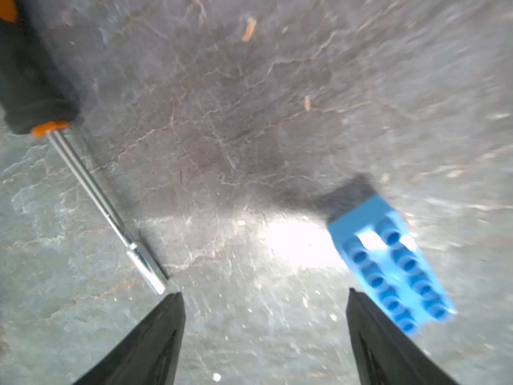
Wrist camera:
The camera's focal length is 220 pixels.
### A hand sweeping in sideways from the left side of the frame would come level with which one first, the brick near 390,263 or the screwdriver near 35,84?
the screwdriver

### After the wrist spins the camera half a turn around its viewing axis, where would the screwdriver near 35,84 be relative to the brick near 390,263: left or right?
right

